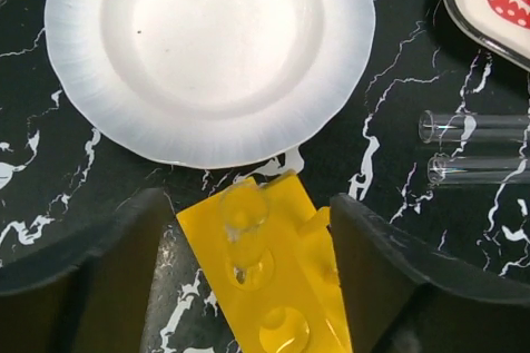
Would lifting the round white plate @ (79, 43) straight up in the picture leave it on the left side of the image?
Answer:
yes
If this photo were printed on thin paper and viewed from the front, which side would the round white plate @ (79, 43) be on, right or left?
Answer:
left
